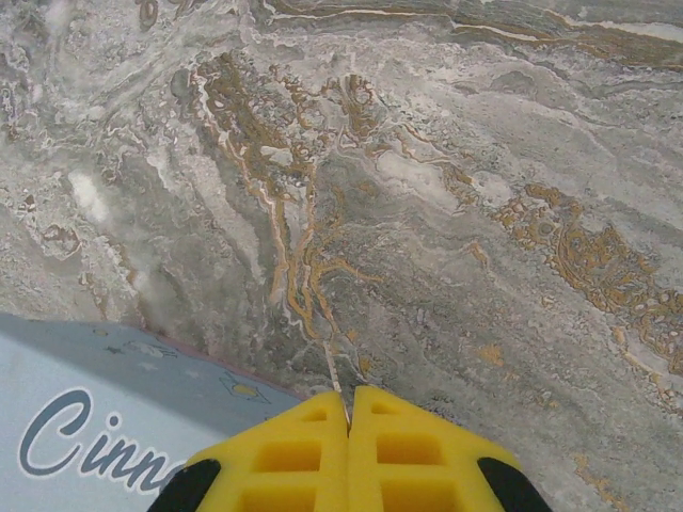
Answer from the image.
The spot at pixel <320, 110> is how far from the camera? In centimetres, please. That's 18.8 cm.
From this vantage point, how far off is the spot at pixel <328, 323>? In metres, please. I'd estimate 0.171 m.
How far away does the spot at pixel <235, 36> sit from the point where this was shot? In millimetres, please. I'd say 204 mm.
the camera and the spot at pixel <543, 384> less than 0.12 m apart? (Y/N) N
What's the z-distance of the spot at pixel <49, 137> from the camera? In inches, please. Roughly 8.4 in.
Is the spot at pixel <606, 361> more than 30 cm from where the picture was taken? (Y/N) N
